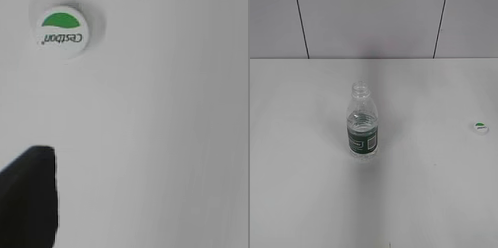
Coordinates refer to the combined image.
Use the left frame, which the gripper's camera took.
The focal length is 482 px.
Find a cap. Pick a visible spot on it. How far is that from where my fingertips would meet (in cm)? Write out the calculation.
Where the fingertips would meet: pixel (183, 180), depth ≈ 12.1 cm
Cap: pixel (60, 31), depth ≈ 28.0 cm
Ahead = object depth - fingertip depth = 28.0 - 12.1 = 15.9 cm
Right of the fingertips ≈ -7.3 cm
Down from the fingertips ≈ -5.3 cm
Total distance = √(ahead² + right² + down²) = √(15.9² + (-7.3)² + (-5.3)²) = 18.3 cm
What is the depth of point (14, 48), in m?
0.287
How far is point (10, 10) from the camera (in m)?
0.284
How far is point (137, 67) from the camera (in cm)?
29.7
